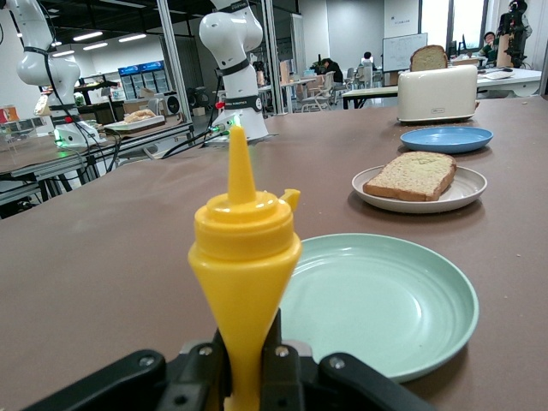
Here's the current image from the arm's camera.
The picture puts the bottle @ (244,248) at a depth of 109 mm.
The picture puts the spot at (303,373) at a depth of 109 mm.
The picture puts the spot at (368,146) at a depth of 877 mm.
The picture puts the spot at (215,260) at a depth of 111 mm.
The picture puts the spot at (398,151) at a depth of 794 mm.
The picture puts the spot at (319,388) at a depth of 106 mm.
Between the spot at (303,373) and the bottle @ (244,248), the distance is 46 mm.
